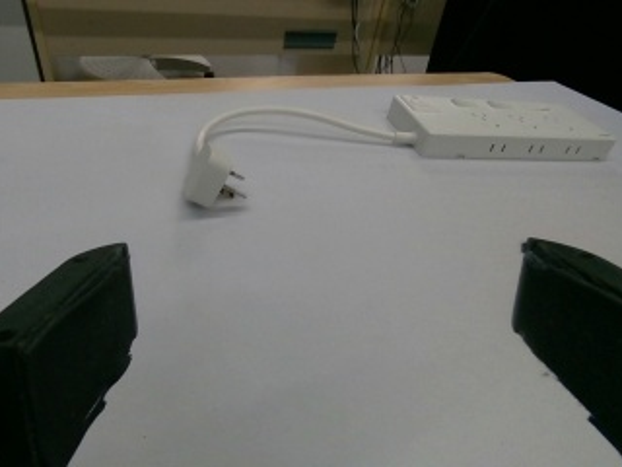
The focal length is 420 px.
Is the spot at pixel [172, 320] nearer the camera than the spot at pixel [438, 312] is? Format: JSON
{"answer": true}

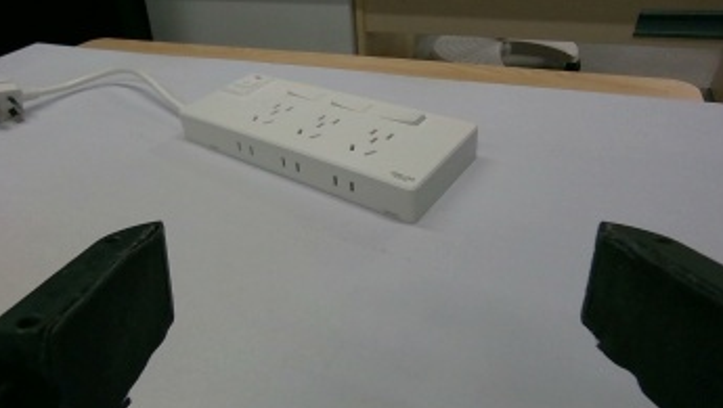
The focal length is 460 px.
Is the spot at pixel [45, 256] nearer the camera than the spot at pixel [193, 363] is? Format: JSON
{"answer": false}

